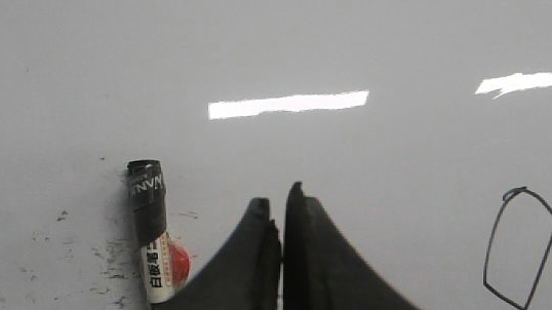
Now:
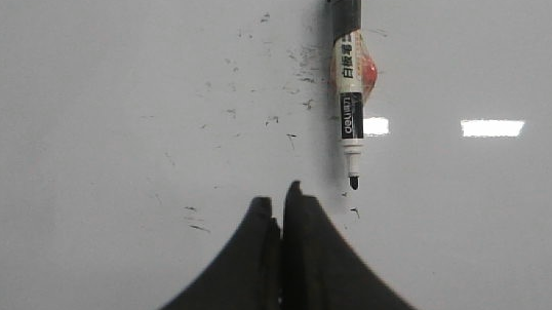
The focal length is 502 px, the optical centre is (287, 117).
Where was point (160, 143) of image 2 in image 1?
out of view
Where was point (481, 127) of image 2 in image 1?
hidden
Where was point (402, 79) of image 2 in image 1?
hidden
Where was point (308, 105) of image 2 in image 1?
[120, 303]
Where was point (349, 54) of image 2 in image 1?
[156, 263]
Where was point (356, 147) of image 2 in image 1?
out of view
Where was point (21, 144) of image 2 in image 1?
out of view
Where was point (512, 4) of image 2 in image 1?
[313, 173]
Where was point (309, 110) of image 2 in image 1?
[122, 308]
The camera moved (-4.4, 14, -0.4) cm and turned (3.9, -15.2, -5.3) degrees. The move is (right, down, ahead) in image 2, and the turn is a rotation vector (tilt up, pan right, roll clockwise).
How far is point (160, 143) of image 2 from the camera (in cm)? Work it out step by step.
Match in image 1: out of view, so can't triangulate
Depth ~ 33.3 cm
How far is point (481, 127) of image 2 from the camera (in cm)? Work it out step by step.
Match in image 1: hidden, so can't triangulate
Depth ~ 32.3 cm
